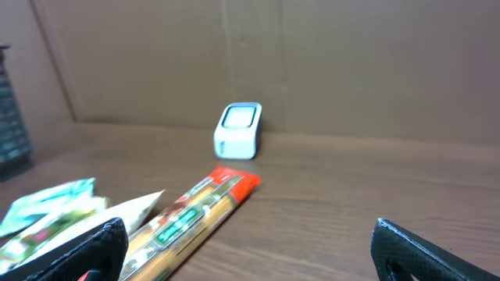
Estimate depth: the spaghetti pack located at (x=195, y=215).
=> 34.6 centimetres
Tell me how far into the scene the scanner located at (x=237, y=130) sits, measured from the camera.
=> 54.4 centimetres
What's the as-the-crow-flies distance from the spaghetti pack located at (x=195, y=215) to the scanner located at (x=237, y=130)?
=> 23.8 centimetres
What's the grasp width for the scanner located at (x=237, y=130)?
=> 9.6 centimetres
